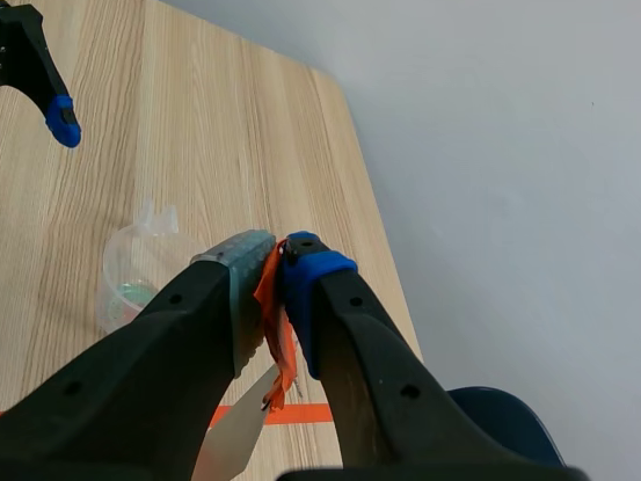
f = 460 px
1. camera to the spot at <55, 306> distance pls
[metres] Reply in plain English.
Measured from the camera, the spot at <55, 306> is 0.409 metres away.
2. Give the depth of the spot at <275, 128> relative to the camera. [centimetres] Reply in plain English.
In camera coordinates, the spot at <275, 128> has a depth of 73.3 centimetres.
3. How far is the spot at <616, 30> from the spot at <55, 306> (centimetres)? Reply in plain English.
As the crow flies, the spot at <616, 30> to the spot at <55, 306> is 88.1 centimetres.
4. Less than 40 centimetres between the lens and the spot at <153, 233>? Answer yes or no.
no
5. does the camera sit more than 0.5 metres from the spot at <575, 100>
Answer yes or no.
yes
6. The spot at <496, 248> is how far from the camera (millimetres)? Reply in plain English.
Looking through the camera, the spot at <496, 248> is about 1032 millimetres away.
